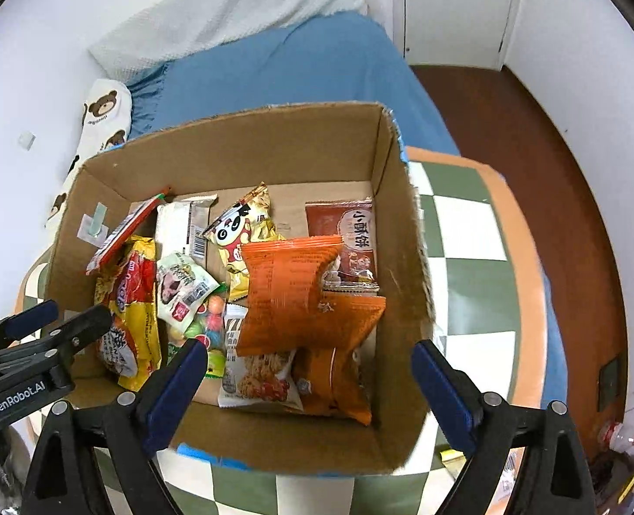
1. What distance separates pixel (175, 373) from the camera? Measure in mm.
79 millimetres.
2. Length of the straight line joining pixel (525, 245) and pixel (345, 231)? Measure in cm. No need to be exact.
Just about 21 centimetres.
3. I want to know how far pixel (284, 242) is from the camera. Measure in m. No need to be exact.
Somewhere near 0.21 metres.
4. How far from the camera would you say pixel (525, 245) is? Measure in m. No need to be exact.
Depth: 0.24 metres.
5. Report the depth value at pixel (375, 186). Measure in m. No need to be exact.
Roughly 0.25 metres.
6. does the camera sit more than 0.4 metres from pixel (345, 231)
No.
